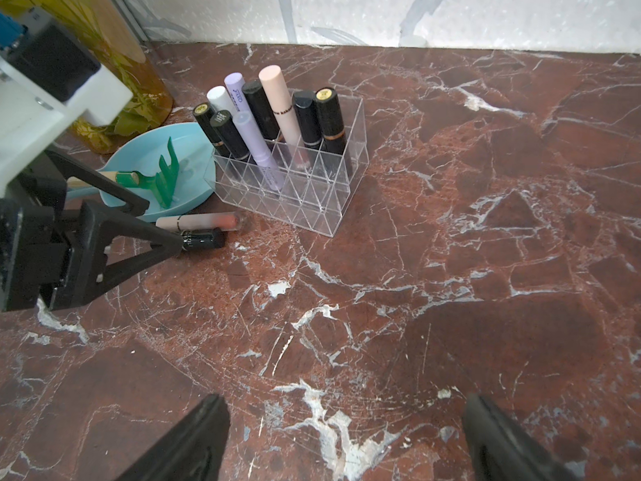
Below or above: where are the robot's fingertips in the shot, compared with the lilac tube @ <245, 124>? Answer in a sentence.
In the shot, the robot's fingertips are below the lilac tube @ <245, 124>.
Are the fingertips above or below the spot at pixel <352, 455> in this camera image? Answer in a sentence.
The fingertips appear above the spot at pixel <352, 455> in the camera image.
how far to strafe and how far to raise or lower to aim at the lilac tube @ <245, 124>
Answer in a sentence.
The horizontal and vertical correction to target the lilac tube @ <245, 124> is 0.086 m left and 0.071 m up.
